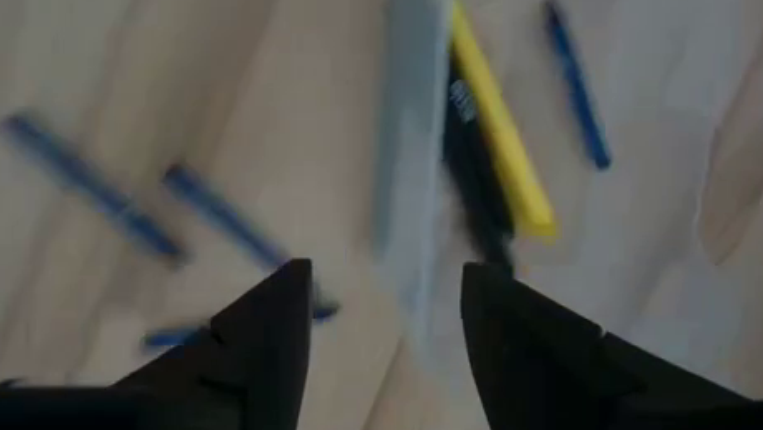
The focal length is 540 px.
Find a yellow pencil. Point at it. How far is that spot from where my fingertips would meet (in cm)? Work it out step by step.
Where the fingertips would meet: pixel (396, 291), depth ≈ 11.0 cm
Yellow pencil: pixel (526, 195), depth ≈ 25.8 cm
Ahead = object depth - fingertip depth = 25.8 - 11.0 = 14.8 cm
Right of the fingertips ≈ 7.6 cm
Down from the fingertips ≈ -2.0 cm
Distance = sqrt(ahead^2 + right^2 + down^2) = sqrt(14.8^2 + 7.6^2 + (-2.0)^2) = 16.8 cm
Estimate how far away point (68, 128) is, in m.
0.211
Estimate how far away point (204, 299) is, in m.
0.239
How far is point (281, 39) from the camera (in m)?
0.227
